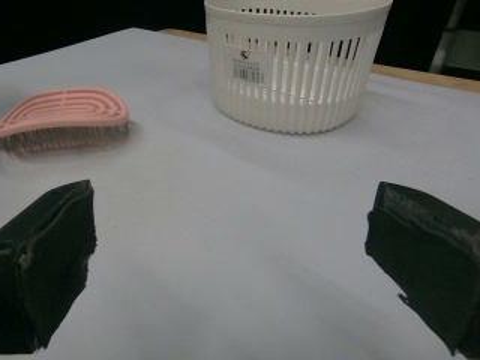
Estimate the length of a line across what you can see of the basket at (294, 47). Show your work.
Actual size ≈ 13.9 cm
Edge pixels: (210, 66), (371, 66)
Apparent size = 371 − 210 = 161 px
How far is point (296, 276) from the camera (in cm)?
17.8
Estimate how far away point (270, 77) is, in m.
0.266
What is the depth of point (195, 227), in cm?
21.3
